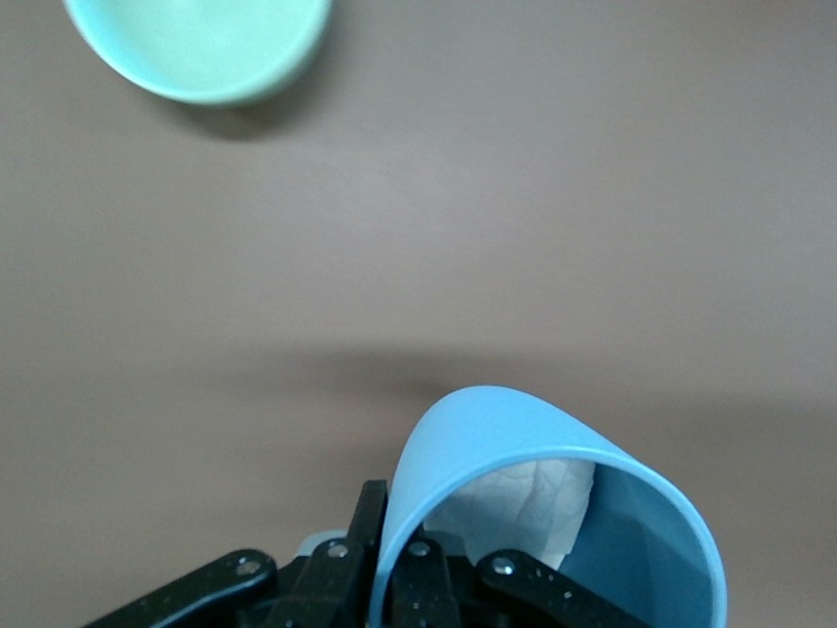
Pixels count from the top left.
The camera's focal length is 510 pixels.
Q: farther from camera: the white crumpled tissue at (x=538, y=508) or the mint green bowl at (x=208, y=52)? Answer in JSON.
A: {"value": "mint green bowl"}
